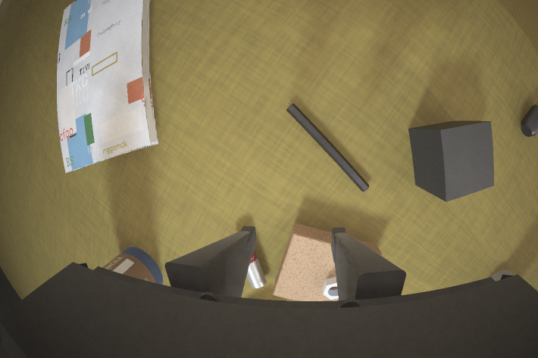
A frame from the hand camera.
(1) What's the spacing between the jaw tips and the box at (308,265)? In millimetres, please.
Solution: 68 millimetres
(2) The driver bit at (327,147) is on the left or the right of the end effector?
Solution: right
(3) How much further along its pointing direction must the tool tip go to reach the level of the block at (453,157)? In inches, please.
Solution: 0.9 inches
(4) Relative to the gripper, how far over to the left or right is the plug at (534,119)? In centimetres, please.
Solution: right 23.4 centimetres
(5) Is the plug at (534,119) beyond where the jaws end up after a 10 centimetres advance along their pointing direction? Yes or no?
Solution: no
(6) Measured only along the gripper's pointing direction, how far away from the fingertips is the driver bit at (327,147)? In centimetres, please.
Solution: 6.2 centimetres
